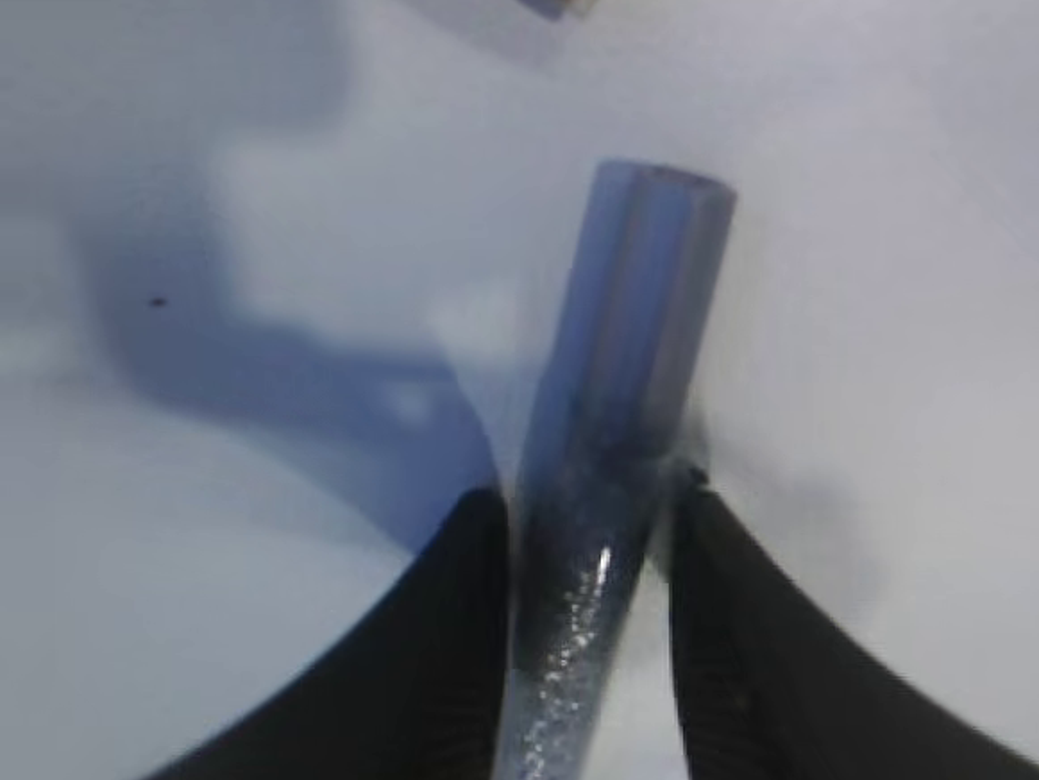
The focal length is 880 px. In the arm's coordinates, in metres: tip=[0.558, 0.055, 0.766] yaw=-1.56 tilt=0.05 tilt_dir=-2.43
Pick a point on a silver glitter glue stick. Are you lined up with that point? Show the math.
Silver glitter glue stick: at (617, 444)
Spot straight below the gripper: (589, 555)
Gap right in the image ≈ 0.002 m
Gap up in the image ≈ 0.023 m
Image right, in the arm's axes = (cos(yaw), sin(yaw)) = (cos(-1.56), sin(-1.56)) = (0.011, -1.000)
Image up, in the arm's axes = (-sin(yaw), cos(yaw)) = (1.000, 0.011)
Move = gap right · image right + gap up · image up = 0.002 · (0.011, -1.000) + 0.023 · (1.000, 0.011) = (0.023, -0.002) m
New position = tip + move = (0.558, 0.055) + (0.023, -0.002) = (0.581, 0.053) m
Length of the move = √(0.023² + (-0.002)²) = 0.023 m
Lined up (within 0.02 m)? 0.023 ≥ 0.02, so no
